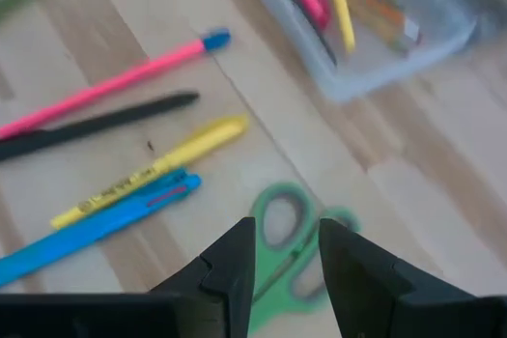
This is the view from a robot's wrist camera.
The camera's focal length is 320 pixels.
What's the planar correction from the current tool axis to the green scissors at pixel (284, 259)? Right: 0.005 meters, down: 0.060 meters
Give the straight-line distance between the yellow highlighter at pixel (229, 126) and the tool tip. Roughly 0.121 meters
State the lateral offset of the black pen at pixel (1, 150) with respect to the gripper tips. Left: 0.166 meters
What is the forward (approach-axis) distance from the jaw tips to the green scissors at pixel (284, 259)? Roughly 0.066 meters
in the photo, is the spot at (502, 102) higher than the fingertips Yes
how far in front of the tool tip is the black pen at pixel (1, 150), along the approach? Roughly 0.085 meters
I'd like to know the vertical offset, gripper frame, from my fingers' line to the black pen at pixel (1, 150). Up: 0.004 meters
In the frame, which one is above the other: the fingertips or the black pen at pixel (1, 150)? The black pen at pixel (1, 150)
